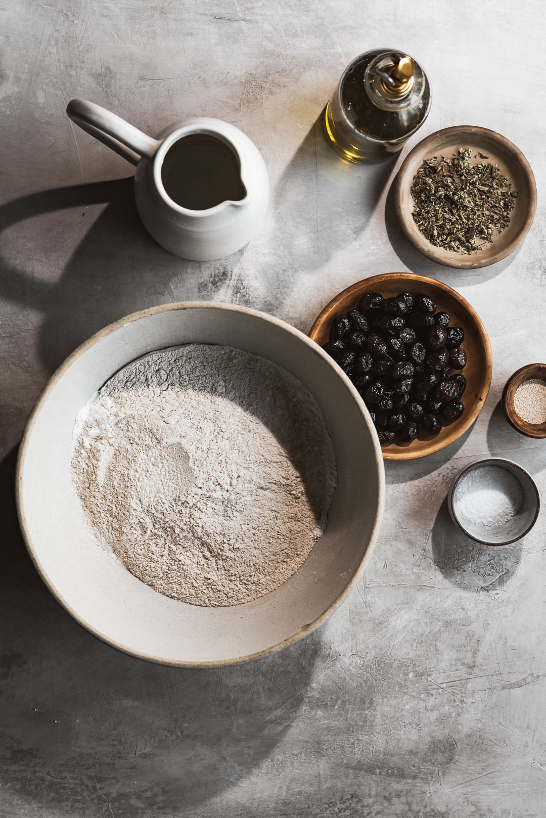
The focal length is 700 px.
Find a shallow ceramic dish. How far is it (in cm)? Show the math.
Position in the image: (111, 580)
Endpoints: (19, 518), (383, 479)
Apparent size = √((383 − 19)² + (518 − 479)²) = 366 px
True size ≈ 26.4 cm
Distance from the camera = focal length × true size / apparent size = 700 × 26.4 / 366 = 50.5 cm
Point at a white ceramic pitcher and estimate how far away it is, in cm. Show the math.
Position in the image: (189, 179)
Endpoints: (71, 100), (256, 228)
Apparent size = √((256 − 71)² + (228 − 100)²) = 225 px
True size ≈ 16.7 cm
Distance from the camera = focal length × true size / apparent size = 700 × 16.7 / 225 = 52.0 cm
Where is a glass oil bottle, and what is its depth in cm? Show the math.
Position in the image: (377, 105)
Endpoints: (343, 157), (410, 56)
Apparent size = √((410 − 343)² + (157 − 56)²) = 121 px
True size ≈ 9.6 cm
Distance from the camera = focal length × true size / apparent size = 700 × 9.6 / 121 = 55.5 cm
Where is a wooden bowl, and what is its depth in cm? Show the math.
Position in the image: (470, 346)
Endpoints: (378, 276), (471, 423)
Apparent size = √((471 − 378)² + (423 − 276)²) = 174 px
True size ≈ 14.6 cm
Distance from the camera = focal length × true size / apparent size = 700 × 14.6 / 174 = 58.7 cm
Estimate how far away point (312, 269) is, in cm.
60.1
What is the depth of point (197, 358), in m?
0.536
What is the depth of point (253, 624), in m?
0.511
